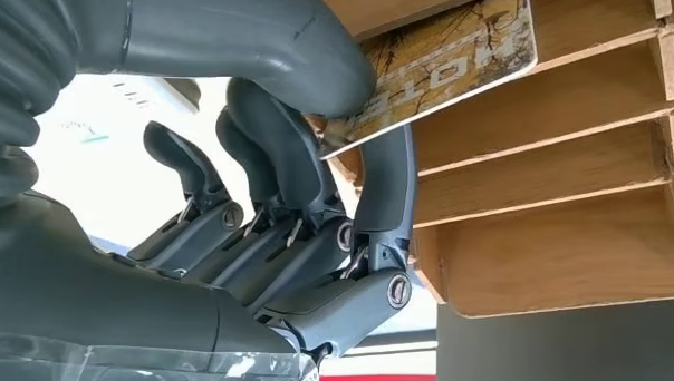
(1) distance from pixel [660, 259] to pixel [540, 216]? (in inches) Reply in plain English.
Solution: The real-world distance between pixel [660, 259] and pixel [540, 216] is approximately 1.8 inches.
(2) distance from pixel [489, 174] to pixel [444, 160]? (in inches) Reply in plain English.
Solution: The real-world distance between pixel [489, 174] and pixel [444, 160] is approximately 1.2 inches.
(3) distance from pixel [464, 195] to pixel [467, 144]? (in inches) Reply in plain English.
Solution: The real-world distance between pixel [464, 195] and pixel [467, 144] is approximately 1.2 inches.
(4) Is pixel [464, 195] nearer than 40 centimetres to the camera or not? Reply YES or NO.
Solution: YES.
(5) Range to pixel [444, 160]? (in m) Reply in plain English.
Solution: Pixel [444, 160] appears at a camera distance of 0.147 metres.
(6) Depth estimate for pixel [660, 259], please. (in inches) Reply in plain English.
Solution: Along the camera's viewing axis, pixel [660, 259] is 6.7 inches out.
